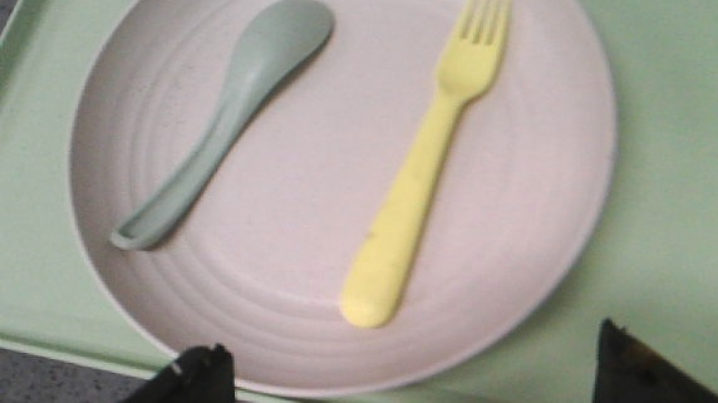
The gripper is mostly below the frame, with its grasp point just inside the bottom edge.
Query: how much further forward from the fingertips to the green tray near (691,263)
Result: Around 12.2 centimetres.
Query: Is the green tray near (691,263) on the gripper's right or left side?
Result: Right.
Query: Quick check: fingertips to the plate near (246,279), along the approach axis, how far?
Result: Around 13.9 centimetres.
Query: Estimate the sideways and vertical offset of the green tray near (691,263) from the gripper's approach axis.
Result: 10.9 centimetres to the right, then 3.0 centimetres down.
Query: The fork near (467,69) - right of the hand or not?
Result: Yes.
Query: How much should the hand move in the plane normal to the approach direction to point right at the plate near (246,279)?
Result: 6.8 centimetres to the left, then 4.6 centimetres down.
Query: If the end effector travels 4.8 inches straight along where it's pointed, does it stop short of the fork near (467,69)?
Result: Yes.
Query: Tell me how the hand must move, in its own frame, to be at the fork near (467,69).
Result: 2.8 centimetres to the right, then 3.5 centimetres up, then 19.2 centimetres forward.
